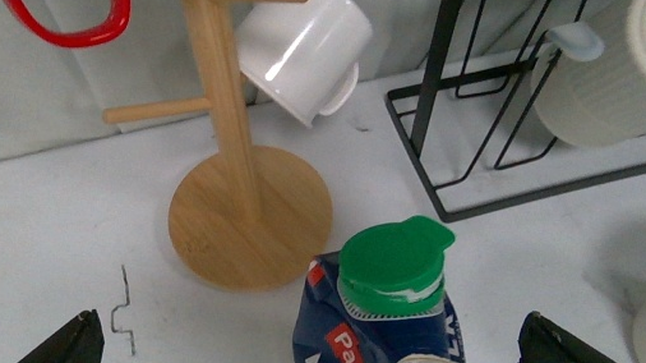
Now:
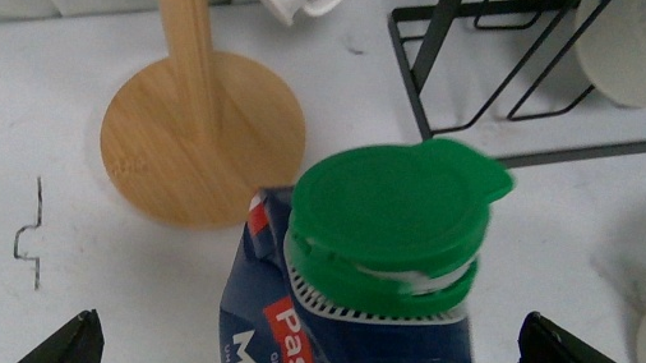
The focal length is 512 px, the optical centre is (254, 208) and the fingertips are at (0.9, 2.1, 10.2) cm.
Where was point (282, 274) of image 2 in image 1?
[336, 309]
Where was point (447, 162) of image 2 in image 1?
[418, 230]
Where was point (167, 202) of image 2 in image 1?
[229, 272]
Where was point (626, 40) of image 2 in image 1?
[569, 101]
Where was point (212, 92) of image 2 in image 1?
[256, 183]
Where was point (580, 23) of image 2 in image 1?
[534, 88]
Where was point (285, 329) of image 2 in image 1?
[342, 347]
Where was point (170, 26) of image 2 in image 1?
[223, 143]
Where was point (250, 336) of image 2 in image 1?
[318, 357]
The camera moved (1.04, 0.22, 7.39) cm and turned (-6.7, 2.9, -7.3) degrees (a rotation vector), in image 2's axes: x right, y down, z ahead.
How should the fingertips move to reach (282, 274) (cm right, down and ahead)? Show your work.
Match in image 1: (336, 309)
Lens distortion: small
With the camera's turn undone = (336, 309) rotated by (6.7, -2.9, 7.3) degrees = (299, 255)
Parallax in y = 255 − 274 = -19 px
Pixels from centre = 255 − 208 = 47 px
Depth = (focal length × move down − pixels from centre × move ahead) ÷ parallax = (512 × 0.22 − 47 × 7.39) ÷ (-19) = (112.64 − 347.33) ÷ (-19) = -234.69 ÷ (-19) = 12.4 cm
Right of the camera = (x − centre x) × depth ÷ focal length = (282 − 254) × 12.4 ÷ 512 = 0.7 cm
Down from the camera = (y − centre y) × depth ÷ focal length = (274 − 208) × 12.4 ÷ 512 = 1.6 cm
From the fingertips = (right, down, depth) − fingertips = (0.7, 1.6, 12.4) − (0.9, 2.1, 10.2) = (-0.2, -0.5, 2.2) cm
Between the fingers? no
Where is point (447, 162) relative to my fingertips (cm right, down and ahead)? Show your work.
Match in image 1: (418, 230)
Lens distortion: small
With the camera's turn undone = (418, 230) rotated by (6.7, -2.9, 7.3) degrees = (390, 189)
Parallax in x = 390 − 447 = -57 px
Pixels from centre = 390 − 254 = 136 px
Depth = (focal length × move right − pixels from centre × move ahead) ÷ parallax = (512 × 1.04 − 136 × 7.39) ÷ (-57) = (532.48 − 1005.04) ÷ (-57) = -472.56 ÷ (-57) = 8.3 cm
Right of the camera = (x − centre x) × depth ÷ focal length = (447 − 254) × 8.3 ÷ 512 = 3.1 cm
Down from the camera = (y − centre y) × depth ÷ focal length = (162 − 208) × 8.3 ÷ 512 = -0.7 cm
From the fingertips = (right, down, depth) − fingertips = (3.1, -0.7, 8.3) − (0.9, 2.1, 10.2) = (2.2, -2.8, -1.9) cm
Between the fingers? no
